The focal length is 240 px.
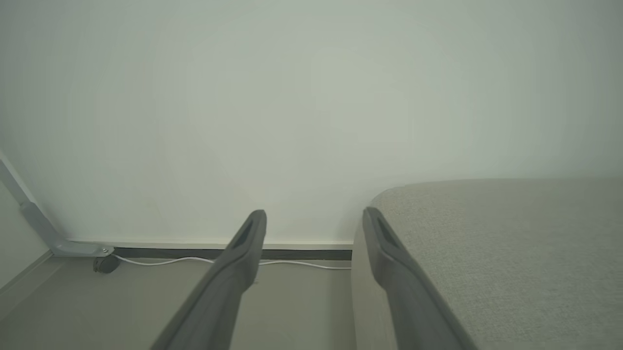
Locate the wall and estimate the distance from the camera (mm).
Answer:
(311, 97), 509 mm

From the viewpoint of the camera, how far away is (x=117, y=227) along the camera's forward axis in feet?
2.46

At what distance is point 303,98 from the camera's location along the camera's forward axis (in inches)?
20.12

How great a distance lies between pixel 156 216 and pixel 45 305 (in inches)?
15.87

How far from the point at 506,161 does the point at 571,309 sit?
1.545 ft

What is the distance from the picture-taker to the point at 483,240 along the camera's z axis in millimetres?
270

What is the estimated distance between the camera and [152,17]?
0.45 m

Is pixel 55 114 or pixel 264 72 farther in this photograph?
pixel 55 114

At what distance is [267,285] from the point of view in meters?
0.68

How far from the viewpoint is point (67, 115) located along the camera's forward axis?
560 millimetres

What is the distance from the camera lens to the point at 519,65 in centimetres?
44.2

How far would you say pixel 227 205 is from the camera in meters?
0.67

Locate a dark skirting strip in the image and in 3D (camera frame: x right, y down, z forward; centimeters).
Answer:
[302,253], at (-2.9, 18.7, 74.6)

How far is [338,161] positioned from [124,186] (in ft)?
1.95

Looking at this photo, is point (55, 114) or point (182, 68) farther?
point (55, 114)

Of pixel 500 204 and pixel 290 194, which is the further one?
pixel 290 194

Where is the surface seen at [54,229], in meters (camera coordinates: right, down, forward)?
(-0.822, 0.116, 0.736)

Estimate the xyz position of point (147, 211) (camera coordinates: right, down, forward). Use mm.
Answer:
(-483, 52, 704)

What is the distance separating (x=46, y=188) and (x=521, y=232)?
43.55 inches
